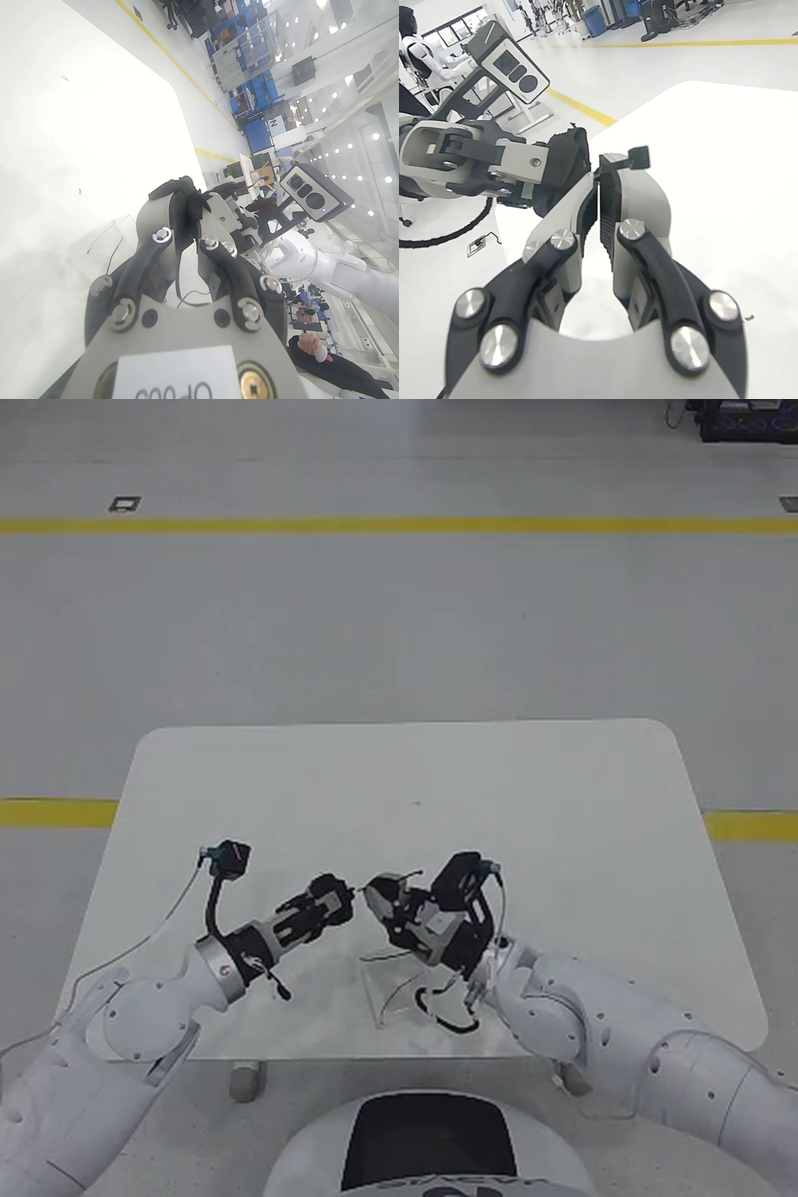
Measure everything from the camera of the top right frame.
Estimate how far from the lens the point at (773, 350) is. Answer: I'd say 0.234 m.
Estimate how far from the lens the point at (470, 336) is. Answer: I'd say 0.068 m.
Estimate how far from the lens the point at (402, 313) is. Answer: I'd say 1.510 m.
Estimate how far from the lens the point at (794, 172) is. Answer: I'd say 0.336 m.
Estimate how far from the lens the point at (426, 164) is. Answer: I'd say 0.160 m.
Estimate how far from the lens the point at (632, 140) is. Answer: I'd say 0.545 m.
